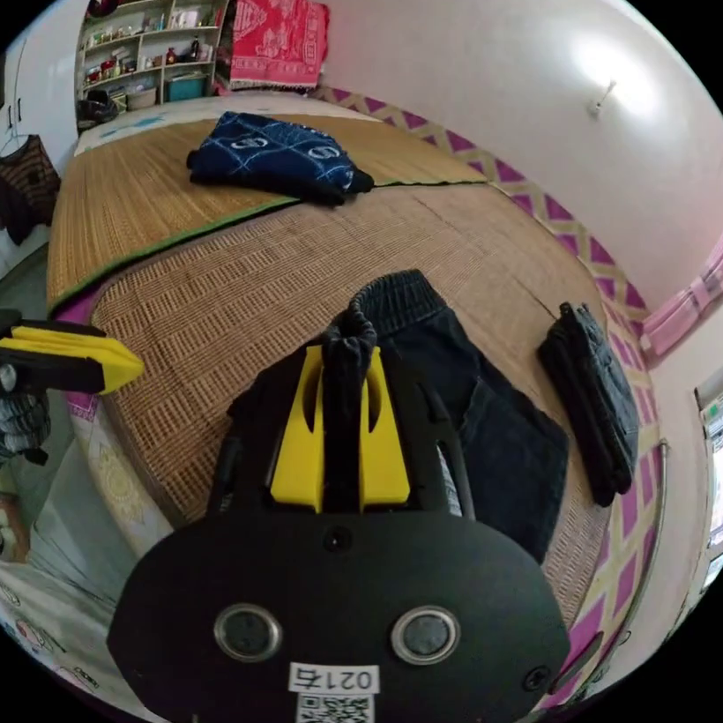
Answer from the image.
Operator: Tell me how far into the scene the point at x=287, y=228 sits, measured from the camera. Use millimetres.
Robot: 380 mm
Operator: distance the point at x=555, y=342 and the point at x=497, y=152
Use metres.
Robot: 1.762 m
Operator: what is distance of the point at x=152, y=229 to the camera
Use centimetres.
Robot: 28.3 cm
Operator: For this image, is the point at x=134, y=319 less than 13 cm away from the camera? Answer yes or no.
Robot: No
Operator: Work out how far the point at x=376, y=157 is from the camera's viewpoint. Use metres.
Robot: 0.732 m
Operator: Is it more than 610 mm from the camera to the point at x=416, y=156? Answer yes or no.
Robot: Yes
